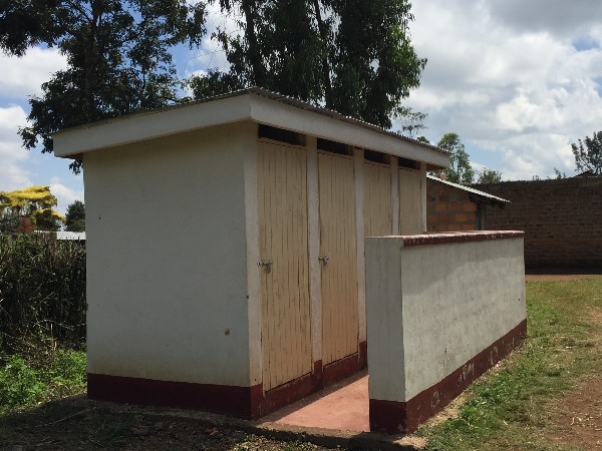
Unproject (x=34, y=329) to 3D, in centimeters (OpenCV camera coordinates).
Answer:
(-363, 142, 853)

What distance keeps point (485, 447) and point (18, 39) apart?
15190mm

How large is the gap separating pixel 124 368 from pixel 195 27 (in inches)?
531

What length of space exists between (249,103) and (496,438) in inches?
126

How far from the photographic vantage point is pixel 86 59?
1648 centimetres

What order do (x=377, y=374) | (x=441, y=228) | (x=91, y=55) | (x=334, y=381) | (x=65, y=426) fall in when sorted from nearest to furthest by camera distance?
(x=377, y=374) → (x=65, y=426) → (x=334, y=381) → (x=441, y=228) → (x=91, y=55)

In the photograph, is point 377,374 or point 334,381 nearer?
point 377,374

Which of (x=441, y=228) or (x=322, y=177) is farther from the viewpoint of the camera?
(x=441, y=228)

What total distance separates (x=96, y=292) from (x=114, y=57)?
12.5 metres

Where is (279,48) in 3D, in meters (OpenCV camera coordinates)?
(-0.62, -5.08, 17.95)

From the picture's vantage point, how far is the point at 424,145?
8070 millimetres

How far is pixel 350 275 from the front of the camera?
684 centimetres

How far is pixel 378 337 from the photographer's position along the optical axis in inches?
182

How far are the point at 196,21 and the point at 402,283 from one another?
48.4ft

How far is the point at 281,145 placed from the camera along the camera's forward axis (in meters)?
5.69

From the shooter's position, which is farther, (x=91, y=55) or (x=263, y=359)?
(x=91, y=55)

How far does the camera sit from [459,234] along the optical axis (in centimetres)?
623

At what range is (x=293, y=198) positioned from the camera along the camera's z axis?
586 cm

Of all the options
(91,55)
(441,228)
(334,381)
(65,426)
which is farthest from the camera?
(91,55)

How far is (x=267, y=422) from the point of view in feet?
16.6

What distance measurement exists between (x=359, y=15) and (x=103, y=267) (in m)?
14.4

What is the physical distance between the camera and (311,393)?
19.9ft

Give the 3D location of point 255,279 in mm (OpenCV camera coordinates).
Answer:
(-384, 451, 5258)
